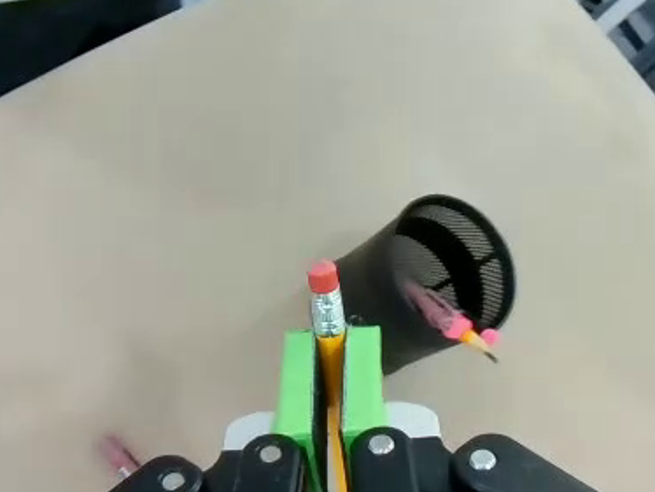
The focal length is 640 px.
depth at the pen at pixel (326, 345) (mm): 145
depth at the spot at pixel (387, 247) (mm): 322
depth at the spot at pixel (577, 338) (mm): 492
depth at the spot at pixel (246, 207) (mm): 406
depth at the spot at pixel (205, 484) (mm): 106
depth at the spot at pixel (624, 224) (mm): 574
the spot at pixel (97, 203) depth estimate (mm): 362
